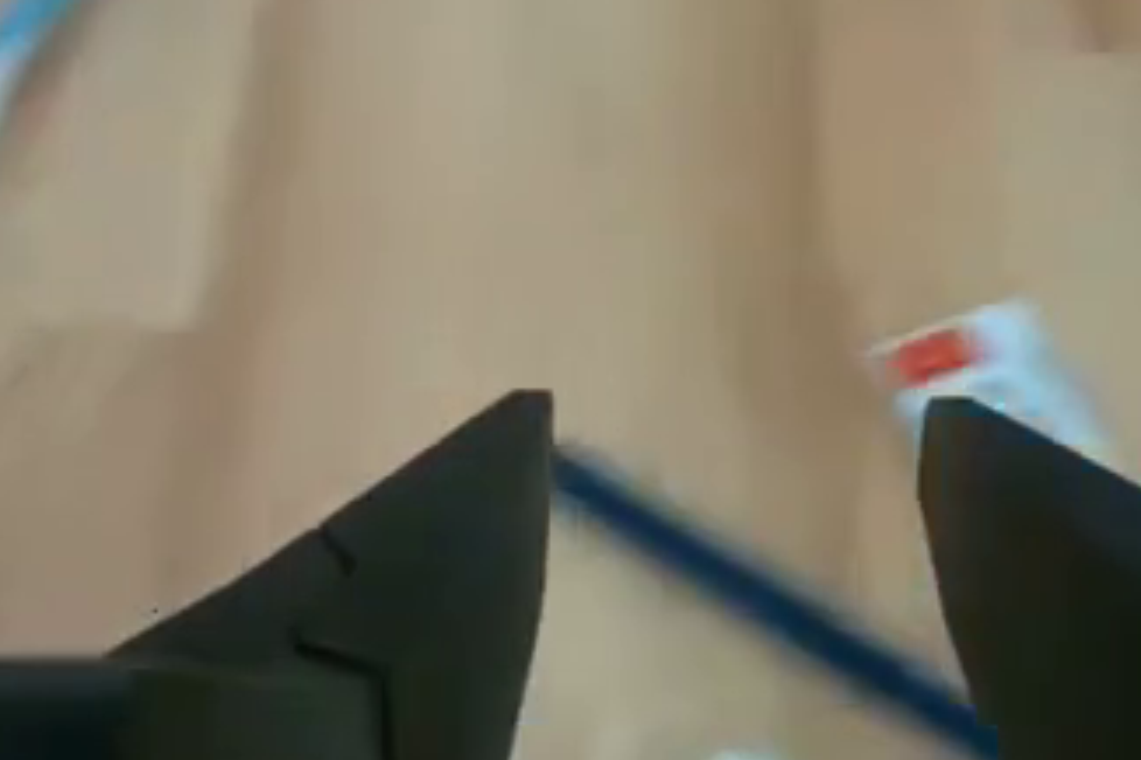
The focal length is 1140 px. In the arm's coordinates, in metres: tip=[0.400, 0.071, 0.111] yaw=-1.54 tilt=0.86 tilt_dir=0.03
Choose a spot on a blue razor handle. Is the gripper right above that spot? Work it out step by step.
Blue razor handle: pixel (764, 604)
Going straight down, the gripper lands at: (708, 654)
Offset right in the image: about 0.011 m
Offset up in the image: about 0.010 m
Image right, in the arm's axes = (cos(yaw), sin(yaw)) = (cos(-1.54), sin(-1.54)) = (0.031, -1.000)
Image up, in the arm's axes = (-sin(yaw), cos(yaw)) = (1.000, 0.031)
Move = offset right * image right + offset up * image up = 0.011 * (0.031, -1.000) + 0.010 * (1.000, 0.031) = (0.010, -0.011) m
Target = tip + move = (0.400, 0.071) + (0.010, -0.011) = (0.410, 0.060) m
Length of the move = sqrt(0.010^2 + (-0.011)^2) = 0.015 m
Lined up (within 0.02 m)? 0.015 < 0.02, so yes
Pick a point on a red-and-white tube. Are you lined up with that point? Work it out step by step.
Red-and-white tube: pixel (974, 362)
Going straight down, the gripper lands at: (708, 654)
Offset right in the image: about 0.057 m
Offset up in the image: about 0.059 m
Image right, in the arm's axes = (cos(yaw), sin(yaw)) = (cos(-1.54), sin(-1.54)) = (0.031, -1.000)
Image up, in the arm's axes = (-sin(yaw), cos(yaw)) = (1.000, 0.031)
Move = offset right * image right + offset up * image up = 0.057 * (0.031, -1.000) + 0.059 * (1.000, 0.031) = (0.061, -0.055) m
Target = tip + move = (0.400, 0.071) + (0.061, -0.055) = (0.461, 0.016) m
Length of the move = sqrt(0.061^2 + (-0.055)^2) = 0.082 m
Lined up (within 0.02 m)? 0.082 >= 0.02, so no
